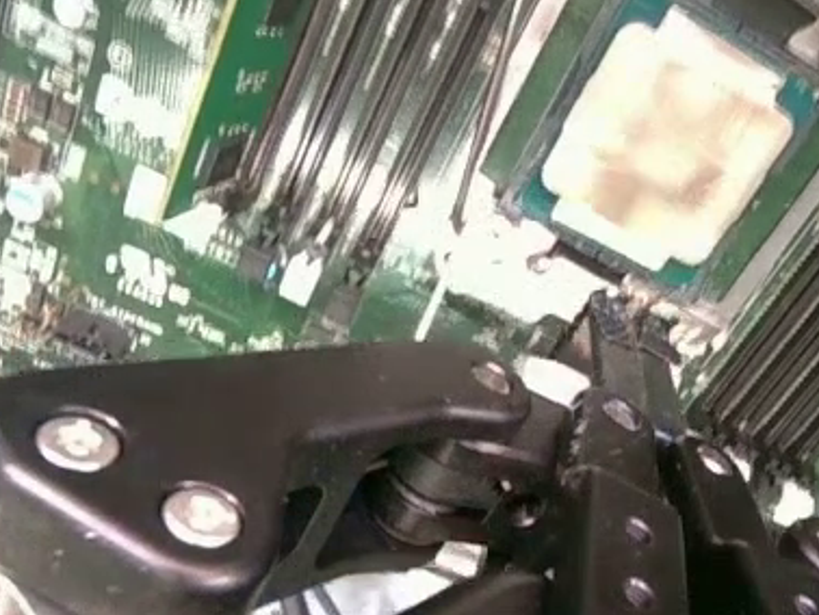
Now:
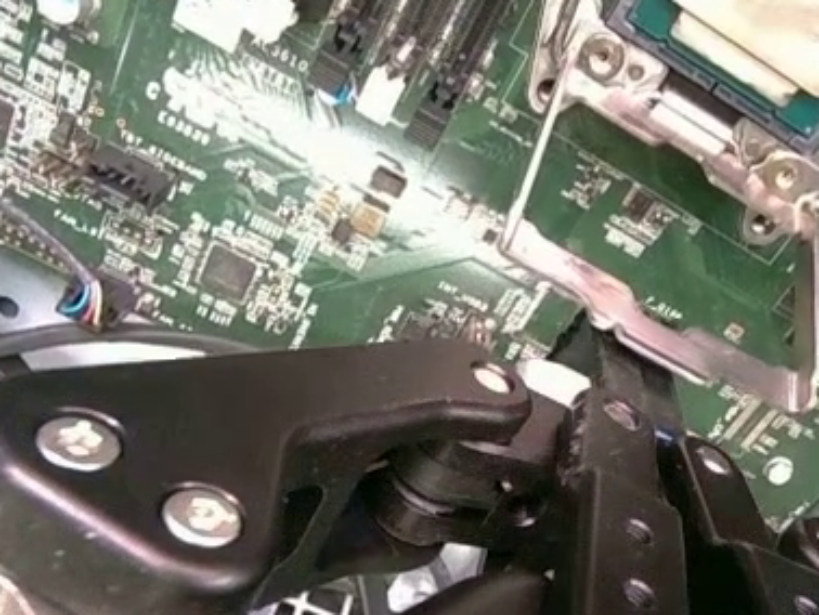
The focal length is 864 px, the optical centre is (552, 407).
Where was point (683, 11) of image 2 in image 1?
[561, 198]
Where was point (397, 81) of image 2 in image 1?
[315, 265]
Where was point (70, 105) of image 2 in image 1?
[41, 276]
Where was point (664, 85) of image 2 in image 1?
[553, 252]
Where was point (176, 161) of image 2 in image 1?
[135, 318]
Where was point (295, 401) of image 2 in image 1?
on the gripper
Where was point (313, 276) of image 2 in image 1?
hidden
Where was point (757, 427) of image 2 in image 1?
hidden
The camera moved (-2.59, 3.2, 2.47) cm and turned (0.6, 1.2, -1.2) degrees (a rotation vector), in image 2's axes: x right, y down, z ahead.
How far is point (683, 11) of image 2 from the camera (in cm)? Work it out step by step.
Same point in image 1: (561, 198)
Lens distortion: small
Without the rotation = (561, 198) rotated by (-0.6, -1.2, 1.2) degrees = (547, 208)
Disparity in y = 208 − 11 = 197 px
Pixels from centre = 208 − 407 = -199 px
Depth = (focal length × move down − pixels from centre × move ahead) / disparity = (864 × 3.2 − (-199) × 2.47) / 197 = (2764.8 − (-491.53)) / 197 = 3256.33 / 197 = 16.5 cm
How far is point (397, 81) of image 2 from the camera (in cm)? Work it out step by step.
Same point in image 1: (315, 265)
Lens distortion: small
Without the rotation = (315, 265) rotated by (-0.6, -1.2, 1.2) degrees = (299, 268)
Disparity in y = 268 − 81 = 187 px
Pixels from centre = 268 − 407 = -139 px
Depth = (focal length × move down − pixels from centre × move ahead) / disparity = (864 × 3.2 − (-139) × 2.47) / 187 = (2764.8 − (-343.33)) / 187 = 3108.13 / 187 = 16.6 cm
